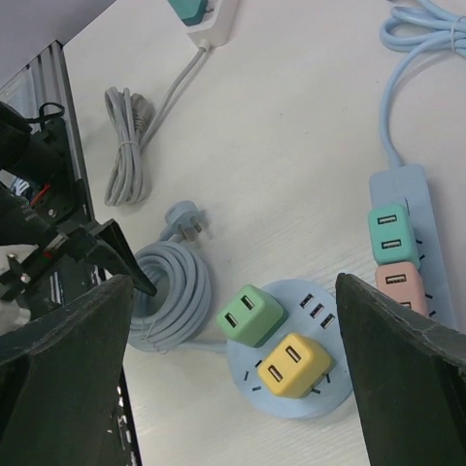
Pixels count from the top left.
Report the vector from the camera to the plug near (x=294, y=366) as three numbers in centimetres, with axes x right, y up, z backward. 3.8, -8.6, -27.4
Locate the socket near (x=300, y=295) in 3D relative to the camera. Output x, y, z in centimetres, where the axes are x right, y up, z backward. 5.2, -5.0, -34.3
